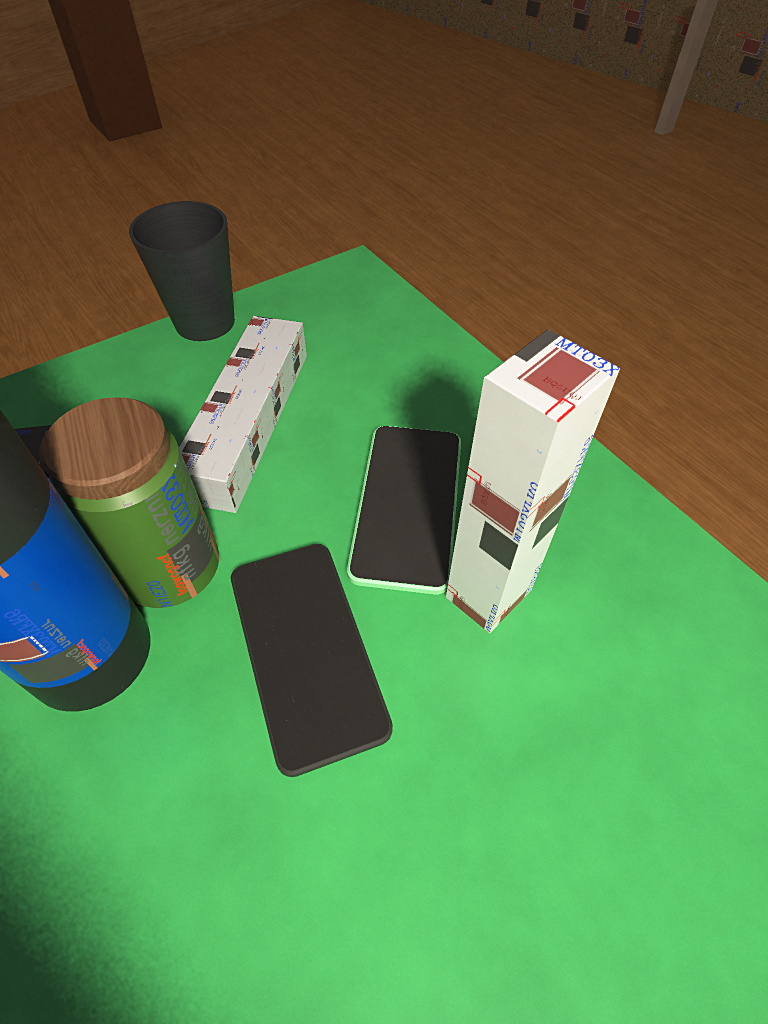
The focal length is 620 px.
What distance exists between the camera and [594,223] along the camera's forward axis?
2.43 m

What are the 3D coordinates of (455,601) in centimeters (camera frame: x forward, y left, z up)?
(41.0, -4.8, -6.0)

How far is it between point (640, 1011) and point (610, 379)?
29.3cm

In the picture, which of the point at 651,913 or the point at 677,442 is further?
the point at 677,442

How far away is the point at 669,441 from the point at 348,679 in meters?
1.63

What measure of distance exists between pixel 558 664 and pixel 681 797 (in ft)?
0.31

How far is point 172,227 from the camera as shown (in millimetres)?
549

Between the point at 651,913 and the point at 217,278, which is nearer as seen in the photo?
the point at 651,913

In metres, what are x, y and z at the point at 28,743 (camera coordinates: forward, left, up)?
(0.361, 0.208, -0.135)

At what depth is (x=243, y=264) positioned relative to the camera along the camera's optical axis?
7.413 ft

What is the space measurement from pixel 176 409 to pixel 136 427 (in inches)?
8.06

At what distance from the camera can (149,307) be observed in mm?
2106

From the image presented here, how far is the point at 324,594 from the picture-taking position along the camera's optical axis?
41.0 centimetres

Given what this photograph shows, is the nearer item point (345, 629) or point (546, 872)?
point (546, 872)

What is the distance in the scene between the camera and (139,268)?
2243 mm

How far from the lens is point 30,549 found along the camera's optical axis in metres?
0.27

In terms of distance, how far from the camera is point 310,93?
3.17 metres
